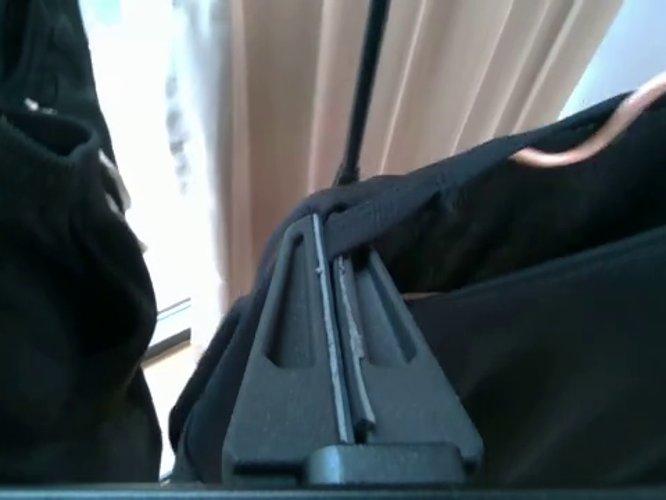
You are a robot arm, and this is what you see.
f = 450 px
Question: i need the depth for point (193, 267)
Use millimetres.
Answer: 878mm

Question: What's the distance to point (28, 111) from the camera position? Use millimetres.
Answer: 300mm

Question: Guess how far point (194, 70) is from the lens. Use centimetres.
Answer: 59.0cm

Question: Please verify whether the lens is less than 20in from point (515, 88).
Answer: no

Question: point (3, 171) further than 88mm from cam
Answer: yes

